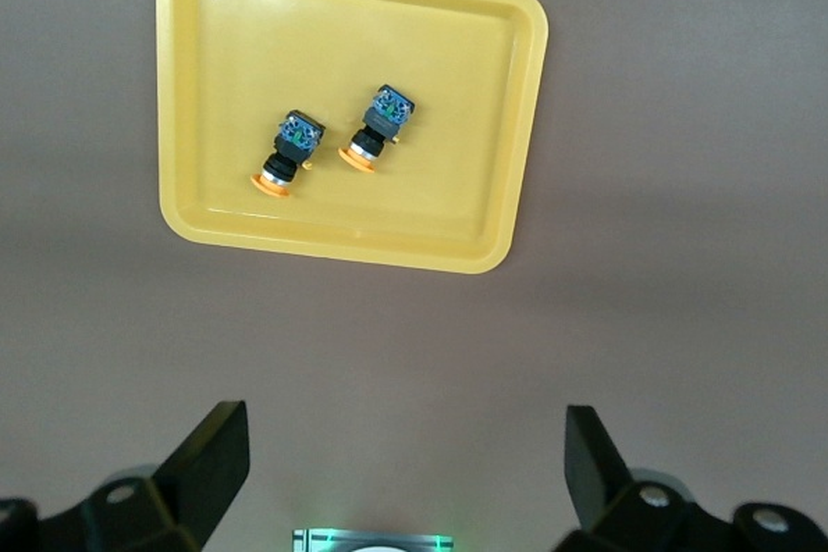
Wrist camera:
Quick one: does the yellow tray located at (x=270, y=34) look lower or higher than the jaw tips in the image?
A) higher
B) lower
A
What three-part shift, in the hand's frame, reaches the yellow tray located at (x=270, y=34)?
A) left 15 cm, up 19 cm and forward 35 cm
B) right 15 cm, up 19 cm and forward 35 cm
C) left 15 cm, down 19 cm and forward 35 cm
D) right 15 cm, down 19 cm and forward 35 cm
A
